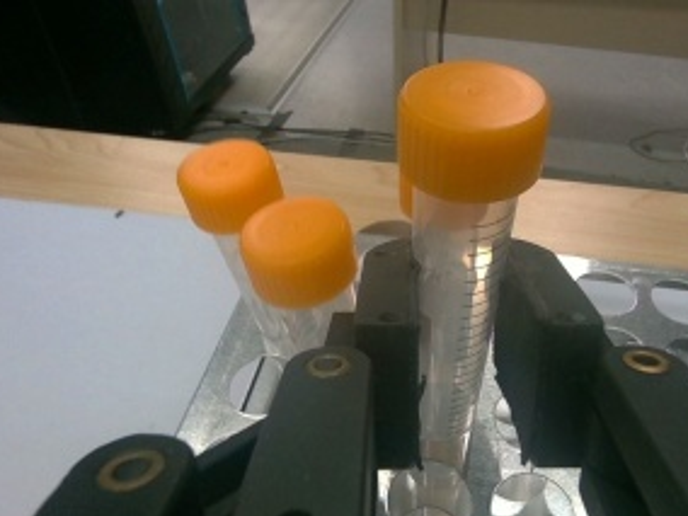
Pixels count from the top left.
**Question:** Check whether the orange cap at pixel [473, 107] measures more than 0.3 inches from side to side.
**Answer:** Yes

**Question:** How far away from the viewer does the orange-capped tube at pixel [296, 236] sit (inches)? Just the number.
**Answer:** 4

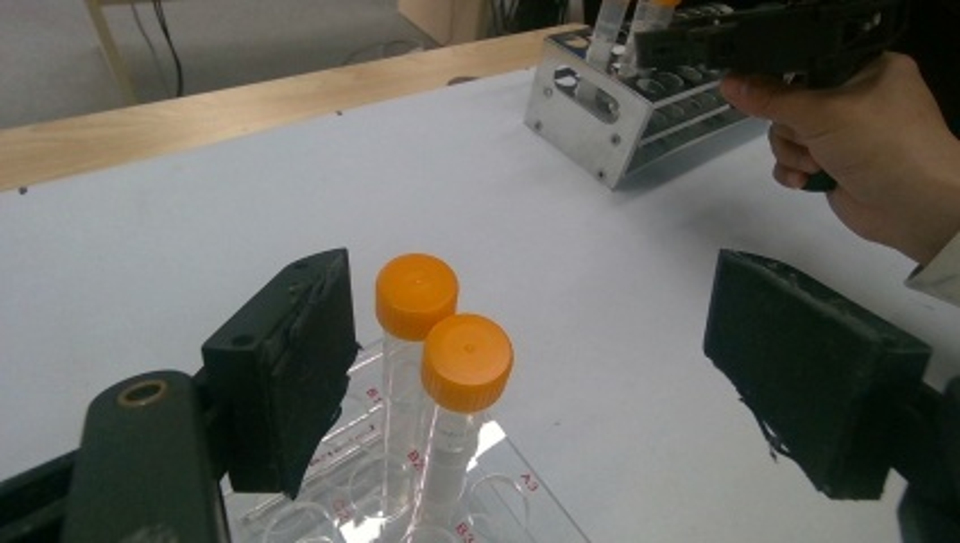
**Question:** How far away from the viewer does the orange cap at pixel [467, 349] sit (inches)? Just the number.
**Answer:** 4

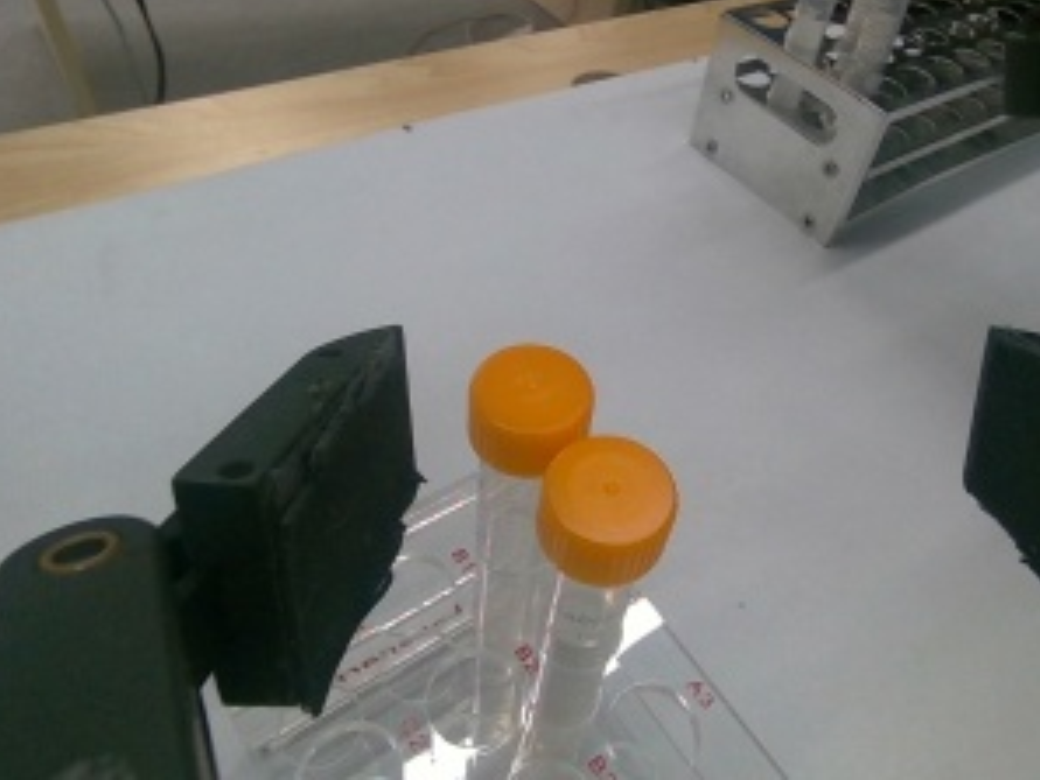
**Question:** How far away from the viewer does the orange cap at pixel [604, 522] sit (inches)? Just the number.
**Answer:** 4

